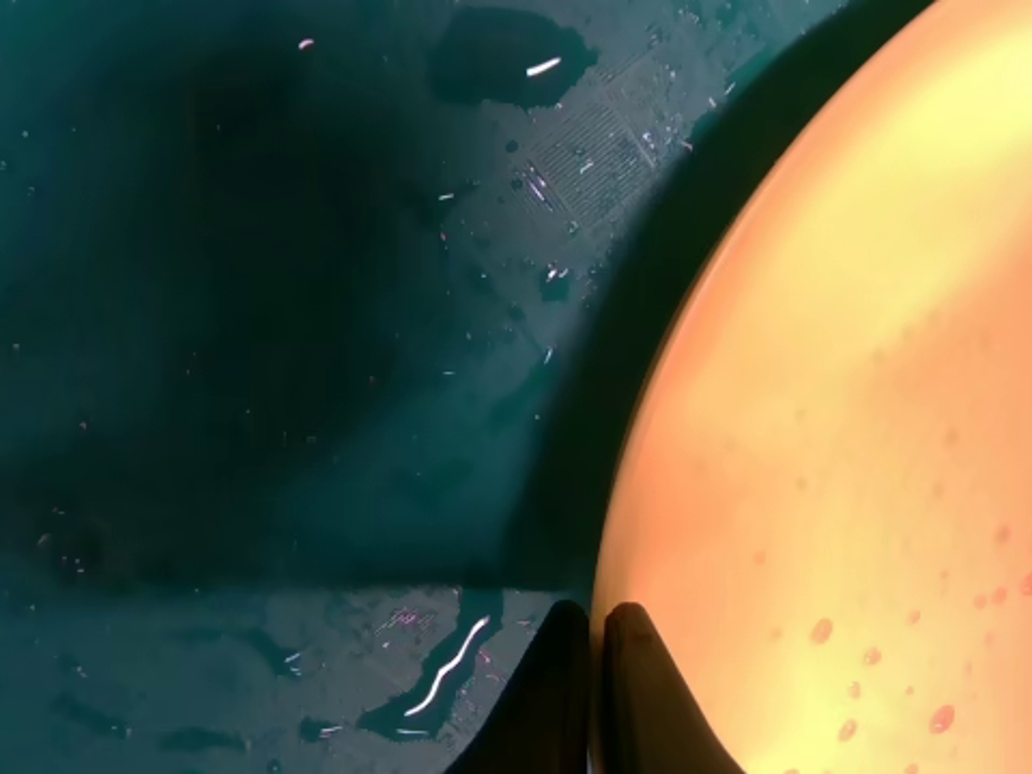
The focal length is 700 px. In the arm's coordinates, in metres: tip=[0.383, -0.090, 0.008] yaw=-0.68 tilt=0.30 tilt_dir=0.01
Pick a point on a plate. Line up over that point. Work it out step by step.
Plate: pixel (916, 368)
Going straight down, the gripper lands at: (571, 587)
Error right in the picture: about 0.053 m
Error up in the picture: about 0.033 m
Picture right, in the arm's axes = (cos(yaw), sin(yaw)) = (cos(-0.68), sin(-0.68)) = (0.778, -0.629)
Picture up, in the arm's axes = (-sin(yaw), cos(yaw)) = (0.629, 0.778)
Move = error right * picture right + error up * picture up = 0.053 * (0.778, -0.629) + 0.033 * (0.629, 0.778) = (0.062, -0.008) m
New position = tip + move = (0.383, -0.090) + (0.062, -0.008) = (0.445, -0.098) m
Distance to move = sqrt(0.062^2 + (-0.008)^2) = 0.063 m
Lined up before moving (within 0.02 m)? 0.063 >= 0.02, so no
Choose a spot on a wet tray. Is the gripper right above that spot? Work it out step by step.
Wet tray: pixel (228, 280)
Going straight down, the gripper lands at: (571, 587)
Error right in the picture: about -0.043 m
Error up in the picture: about 0.048 m
Picture right, in the arm's axes = (cos(yaw), sin(yaw)) = (cos(-0.68), sin(-0.68)) = (0.778, -0.629)
Picture up, in the arm's axes = (-sin(yaw), cos(yaw)) = (0.629, 0.778)
Move = error right * picture right + error up * picture up = -0.043 * (0.778, -0.629) + 0.048 * (0.629, 0.778) = (-0.003, 0.064) m
New position = tip + move = (0.383, -0.090) + (-0.003, 0.064) = (0.380, -0.026) m
Distance to move = sqrt((-0.003)^2 + 0.064^2) = 0.064 m
Lined up (within 0.02 m)? 0.064 >= 0.02, so no
